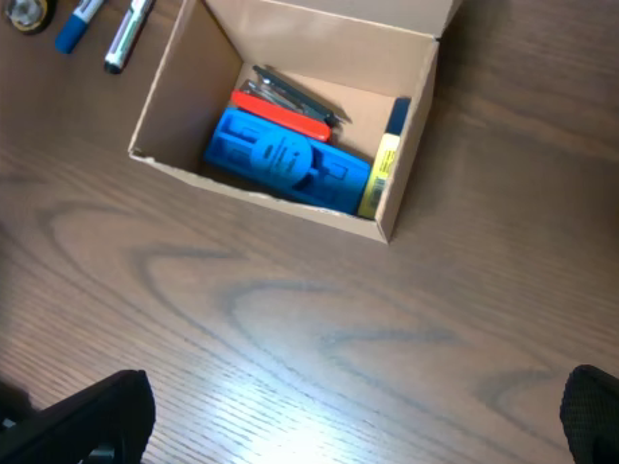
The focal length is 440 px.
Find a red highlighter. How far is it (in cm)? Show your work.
Location: (273, 113)
Endpoints: (232, 97), (330, 135)
Size in pixels = √((330 - 232)² + (135 - 97)²) = 105 px
Physical size ≈ 9.6 cm
Depth = focal length · physical size / size in pixels = 440 · 9.6 / 105 = 40.2 cm
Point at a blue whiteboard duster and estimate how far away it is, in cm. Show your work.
Location: (259, 149)
Endpoints: (214, 133), (362, 193)
Size in pixels = √((362 - 214)² + (193 - 133)²) = 160 px
Physical size ≈ 14.3 cm
Depth = focal length · physical size / size in pixels = 440 · 14.3 / 160 = 39.3 cm
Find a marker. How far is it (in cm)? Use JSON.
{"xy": [74, 28], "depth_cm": 43.9}
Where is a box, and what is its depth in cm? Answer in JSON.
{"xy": [351, 47], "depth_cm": 33.8}
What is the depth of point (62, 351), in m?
0.404
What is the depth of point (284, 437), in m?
0.367
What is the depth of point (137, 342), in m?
0.396
